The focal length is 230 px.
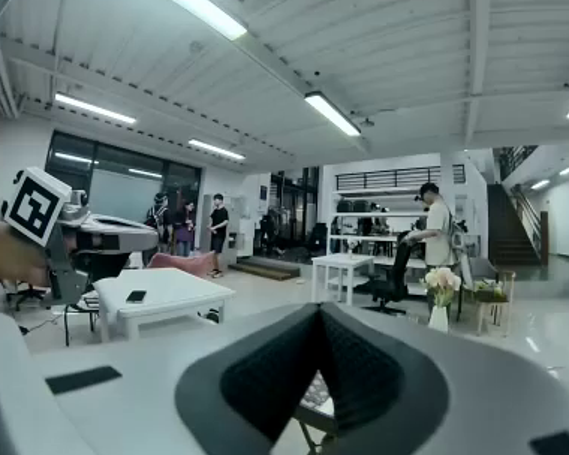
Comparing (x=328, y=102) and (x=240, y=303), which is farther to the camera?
(x=240, y=303)

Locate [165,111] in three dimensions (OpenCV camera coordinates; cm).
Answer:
(-189.4, -171.6, 308.4)

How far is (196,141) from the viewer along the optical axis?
383.5 cm

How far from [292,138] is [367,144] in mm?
1496

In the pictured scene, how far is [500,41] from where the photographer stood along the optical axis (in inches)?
41.04

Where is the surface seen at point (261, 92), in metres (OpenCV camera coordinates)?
(-0.348, -1.751, 2.654)

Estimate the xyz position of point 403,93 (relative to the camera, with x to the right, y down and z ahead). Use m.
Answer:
(1.472, -1.674, 2.285)

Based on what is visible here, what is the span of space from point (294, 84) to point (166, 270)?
2.18 metres

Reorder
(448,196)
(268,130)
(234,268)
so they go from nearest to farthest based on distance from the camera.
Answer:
(448,196) → (268,130) → (234,268)

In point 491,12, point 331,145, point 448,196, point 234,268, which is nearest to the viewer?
point 491,12

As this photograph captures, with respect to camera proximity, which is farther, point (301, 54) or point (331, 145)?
point (331, 145)

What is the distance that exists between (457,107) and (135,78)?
4.38 metres

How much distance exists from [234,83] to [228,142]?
2084 millimetres

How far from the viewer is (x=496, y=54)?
3.978 feet

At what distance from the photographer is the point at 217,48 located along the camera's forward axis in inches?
73.23

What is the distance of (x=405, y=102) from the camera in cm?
246.0

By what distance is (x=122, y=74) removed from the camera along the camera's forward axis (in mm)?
2211

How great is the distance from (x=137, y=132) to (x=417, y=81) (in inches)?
204.27

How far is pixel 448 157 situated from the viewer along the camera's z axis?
3.19 metres

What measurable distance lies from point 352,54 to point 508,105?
236.0cm

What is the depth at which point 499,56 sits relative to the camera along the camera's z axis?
3.976ft

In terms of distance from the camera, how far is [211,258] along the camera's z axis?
2380mm
